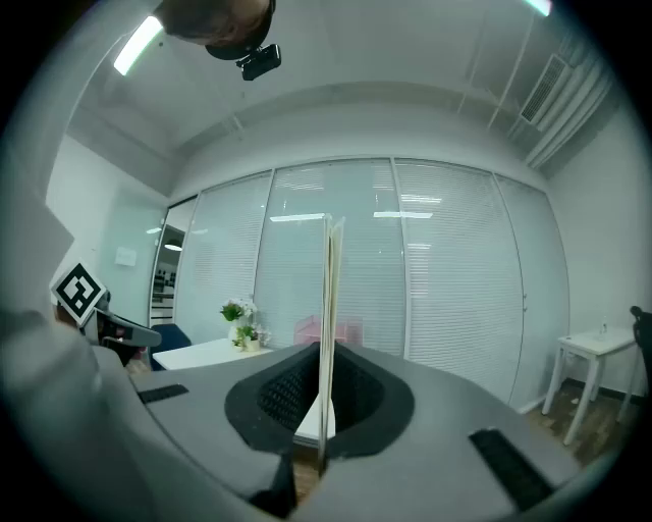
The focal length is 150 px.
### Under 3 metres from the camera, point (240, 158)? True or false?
True.

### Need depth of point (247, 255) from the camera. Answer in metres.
1.231 metres.

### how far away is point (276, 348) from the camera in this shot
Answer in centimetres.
98.8 centimetres.

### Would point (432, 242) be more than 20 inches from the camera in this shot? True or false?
True.

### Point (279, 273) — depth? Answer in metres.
1.129 metres.

